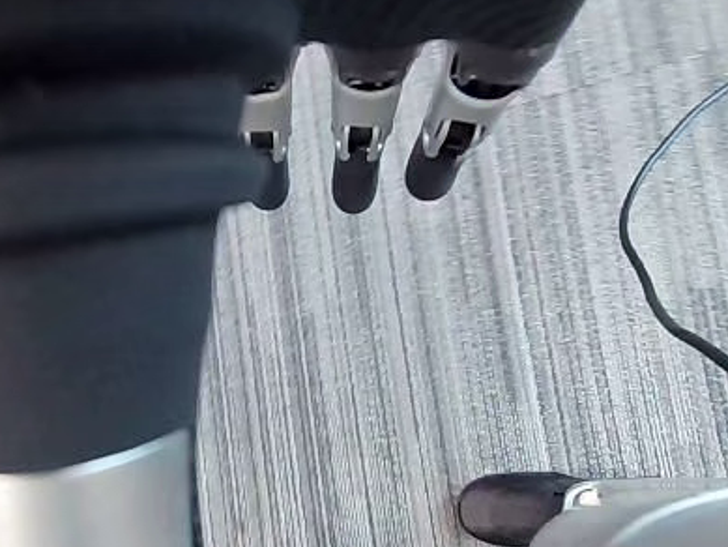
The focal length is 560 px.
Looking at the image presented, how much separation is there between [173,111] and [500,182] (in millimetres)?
610

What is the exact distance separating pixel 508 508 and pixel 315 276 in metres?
0.31

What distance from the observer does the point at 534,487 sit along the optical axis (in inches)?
19.44

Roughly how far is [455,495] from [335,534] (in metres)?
0.14

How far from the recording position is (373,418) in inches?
23.76

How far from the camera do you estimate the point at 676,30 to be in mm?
632

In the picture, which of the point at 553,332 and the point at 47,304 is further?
the point at 553,332

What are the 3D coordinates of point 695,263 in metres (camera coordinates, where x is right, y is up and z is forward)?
(0.300, 0.006, 0.581)

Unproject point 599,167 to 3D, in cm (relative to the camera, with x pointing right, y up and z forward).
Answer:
(22.7, 10.1, 61.6)

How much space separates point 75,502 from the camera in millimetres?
62

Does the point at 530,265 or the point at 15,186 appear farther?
the point at 530,265

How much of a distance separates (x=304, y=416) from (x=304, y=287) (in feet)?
0.49

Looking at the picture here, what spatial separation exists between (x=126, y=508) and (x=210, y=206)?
0.134ft

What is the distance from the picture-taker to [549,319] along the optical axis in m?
0.59

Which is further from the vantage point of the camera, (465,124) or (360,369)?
(360,369)

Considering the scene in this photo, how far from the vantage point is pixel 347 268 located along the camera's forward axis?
0.65 m

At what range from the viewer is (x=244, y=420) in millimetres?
639

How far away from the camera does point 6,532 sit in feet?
0.19

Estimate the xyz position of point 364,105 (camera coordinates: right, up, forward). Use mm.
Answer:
(-1, 40, 144)

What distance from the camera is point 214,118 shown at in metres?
0.05

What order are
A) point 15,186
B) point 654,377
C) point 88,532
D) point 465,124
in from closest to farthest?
point 15,186, point 88,532, point 465,124, point 654,377

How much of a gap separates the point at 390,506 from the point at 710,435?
0.965ft

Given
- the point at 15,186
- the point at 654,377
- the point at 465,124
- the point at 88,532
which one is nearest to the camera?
the point at 15,186
